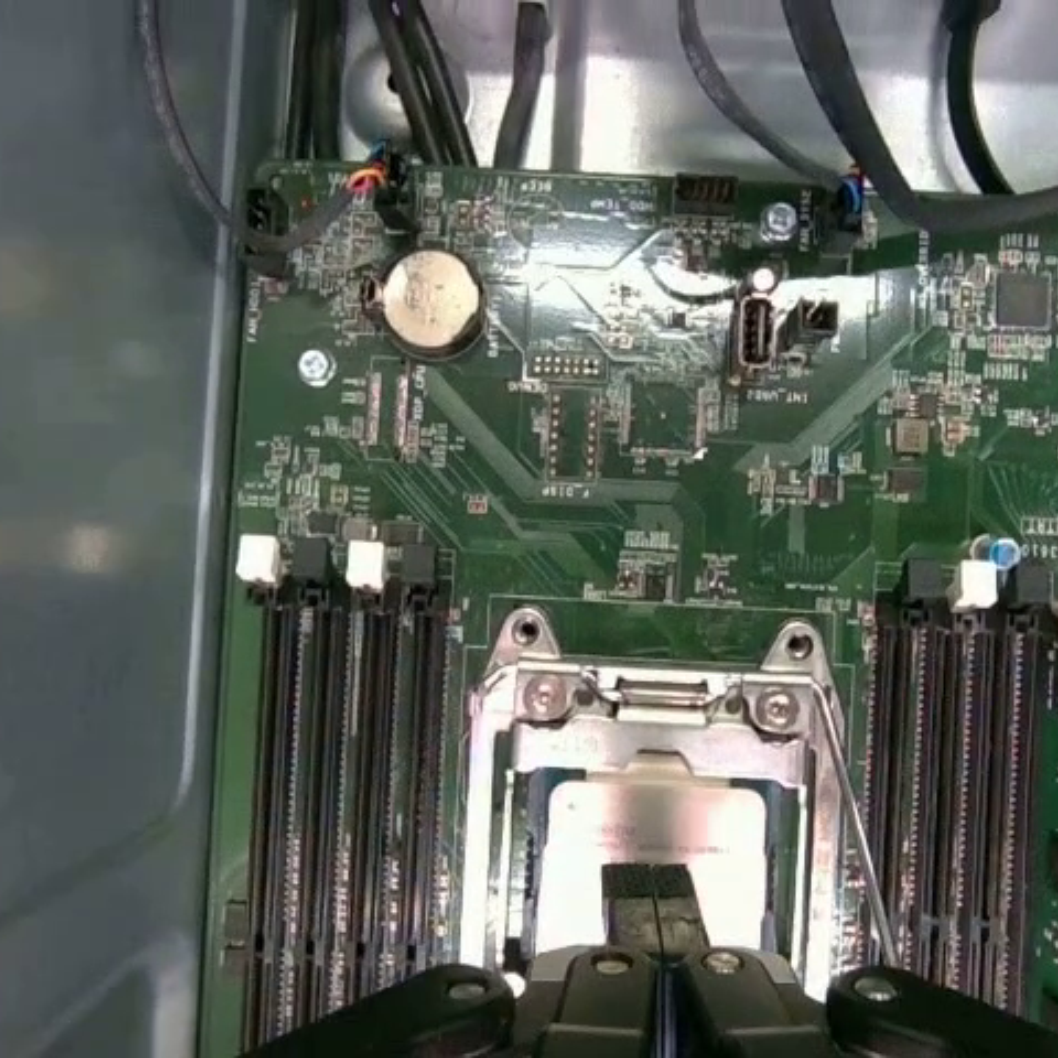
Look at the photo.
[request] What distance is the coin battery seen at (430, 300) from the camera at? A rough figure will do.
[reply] 18cm
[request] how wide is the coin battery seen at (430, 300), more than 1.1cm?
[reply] yes
